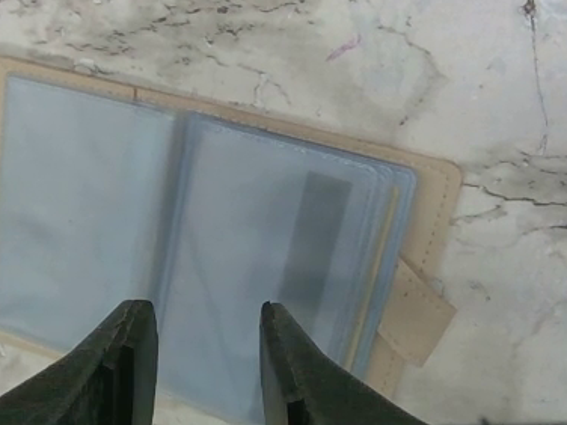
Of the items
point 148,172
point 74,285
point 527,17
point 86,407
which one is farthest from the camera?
point 74,285

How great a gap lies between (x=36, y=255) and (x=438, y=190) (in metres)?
0.14

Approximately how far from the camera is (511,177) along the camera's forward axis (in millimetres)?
192

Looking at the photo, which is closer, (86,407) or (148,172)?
(86,407)

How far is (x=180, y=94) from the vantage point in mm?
205

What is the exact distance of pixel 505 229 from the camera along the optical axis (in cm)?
19.6

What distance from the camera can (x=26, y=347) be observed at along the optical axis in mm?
239

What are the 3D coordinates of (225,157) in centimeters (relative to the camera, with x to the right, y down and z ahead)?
(-1.8, -1.6, 19.5)

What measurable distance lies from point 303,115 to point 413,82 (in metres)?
0.03

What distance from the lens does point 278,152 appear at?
191 millimetres

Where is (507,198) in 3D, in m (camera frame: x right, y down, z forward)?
(0.064, -0.004, 0.193)

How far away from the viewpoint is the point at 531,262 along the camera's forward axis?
0.645 feet

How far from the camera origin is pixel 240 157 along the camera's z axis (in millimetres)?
193

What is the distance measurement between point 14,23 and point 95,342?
5.56 inches

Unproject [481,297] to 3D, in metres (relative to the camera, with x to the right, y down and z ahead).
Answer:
(0.059, 0.026, 0.202)

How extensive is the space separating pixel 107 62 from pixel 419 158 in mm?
102

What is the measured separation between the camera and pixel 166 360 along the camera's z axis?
0.749 feet

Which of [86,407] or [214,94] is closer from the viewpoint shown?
[86,407]

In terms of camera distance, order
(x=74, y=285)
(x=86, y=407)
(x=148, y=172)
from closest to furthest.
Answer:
(x=86, y=407) < (x=148, y=172) < (x=74, y=285)

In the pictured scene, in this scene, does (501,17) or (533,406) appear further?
(533,406)

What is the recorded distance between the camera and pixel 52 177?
0.21 meters

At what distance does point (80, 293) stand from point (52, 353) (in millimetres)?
30

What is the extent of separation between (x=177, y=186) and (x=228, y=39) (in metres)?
0.05
